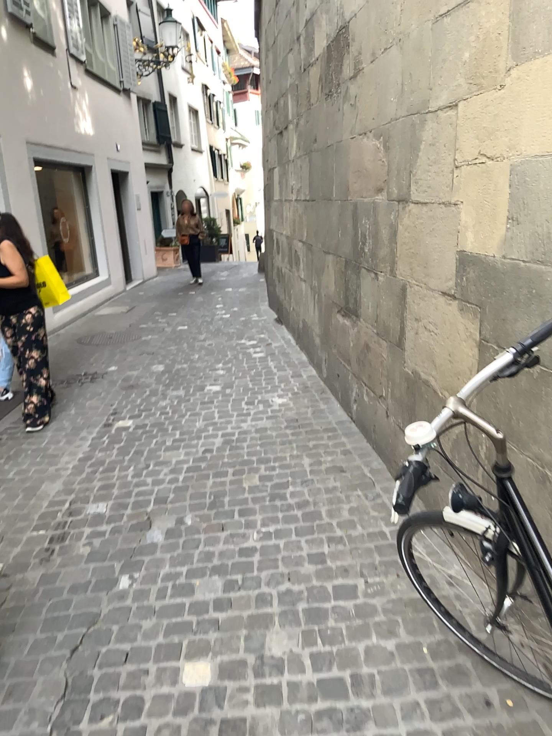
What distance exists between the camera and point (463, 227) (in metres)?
2.22

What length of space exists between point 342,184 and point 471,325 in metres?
1.89

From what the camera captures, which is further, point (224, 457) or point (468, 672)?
point (224, 457)

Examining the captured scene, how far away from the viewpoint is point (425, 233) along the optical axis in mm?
2553

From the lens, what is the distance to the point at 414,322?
9.12 feet

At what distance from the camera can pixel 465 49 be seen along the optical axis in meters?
2.10

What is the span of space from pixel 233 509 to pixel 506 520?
1.83m

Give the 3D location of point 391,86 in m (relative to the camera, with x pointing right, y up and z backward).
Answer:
(0.53, 1.25, -2.81)

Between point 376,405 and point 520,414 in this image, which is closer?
point 520,414

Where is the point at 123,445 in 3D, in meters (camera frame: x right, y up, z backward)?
(-0.96, -0.55, -3.93)

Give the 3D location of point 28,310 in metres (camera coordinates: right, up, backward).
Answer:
(-1.71, 0.34, -4.28)

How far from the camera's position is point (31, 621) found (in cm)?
236

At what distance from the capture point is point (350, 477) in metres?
3.21

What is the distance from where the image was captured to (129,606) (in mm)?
2363

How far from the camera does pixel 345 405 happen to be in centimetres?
414

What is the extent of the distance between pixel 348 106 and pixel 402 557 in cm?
265

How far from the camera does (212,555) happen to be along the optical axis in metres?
2.64

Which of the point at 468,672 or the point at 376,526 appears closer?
the point at 468,672

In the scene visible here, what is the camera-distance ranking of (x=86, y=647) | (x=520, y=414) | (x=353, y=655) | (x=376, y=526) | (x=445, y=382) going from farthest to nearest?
1. (x=376, y=526)
2. (x=445, y=382)
3. (x=86, y=647)
4. (x=353, y=655)
5. (x=520, y=414)

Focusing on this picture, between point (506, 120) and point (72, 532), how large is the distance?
2532 mm

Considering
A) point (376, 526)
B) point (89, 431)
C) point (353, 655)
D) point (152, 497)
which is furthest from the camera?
point (89, 431)

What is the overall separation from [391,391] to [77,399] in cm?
280

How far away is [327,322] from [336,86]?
1559mm
